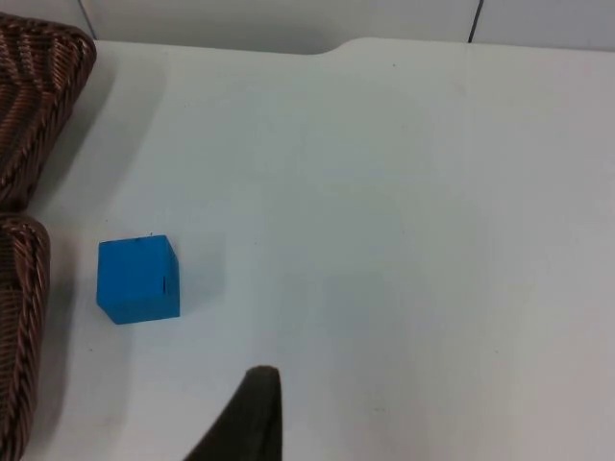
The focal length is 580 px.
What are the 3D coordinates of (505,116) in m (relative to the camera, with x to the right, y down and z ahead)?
(0.189, -0.124, 0.558)

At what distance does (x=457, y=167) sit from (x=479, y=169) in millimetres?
20

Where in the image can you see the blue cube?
(139,279)

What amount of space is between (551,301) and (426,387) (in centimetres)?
12.6

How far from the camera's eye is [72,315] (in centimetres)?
47.4

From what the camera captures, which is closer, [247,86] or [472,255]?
[472,255]

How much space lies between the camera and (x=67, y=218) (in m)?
0.516

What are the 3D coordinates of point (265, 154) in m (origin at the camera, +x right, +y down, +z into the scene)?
(-0.038, -0.087, 0.545)

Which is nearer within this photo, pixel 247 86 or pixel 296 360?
pixel 296 360

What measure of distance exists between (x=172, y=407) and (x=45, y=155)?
23.8 centimetres

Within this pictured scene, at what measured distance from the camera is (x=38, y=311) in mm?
410

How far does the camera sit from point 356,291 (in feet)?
1.567

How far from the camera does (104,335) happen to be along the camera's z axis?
18.30 inches

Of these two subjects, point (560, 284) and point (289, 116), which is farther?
point (289, 116)

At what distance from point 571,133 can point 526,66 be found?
0.088 meters

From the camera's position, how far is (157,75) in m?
0.592

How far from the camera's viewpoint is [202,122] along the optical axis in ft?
1.847

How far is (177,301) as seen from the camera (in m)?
0.467
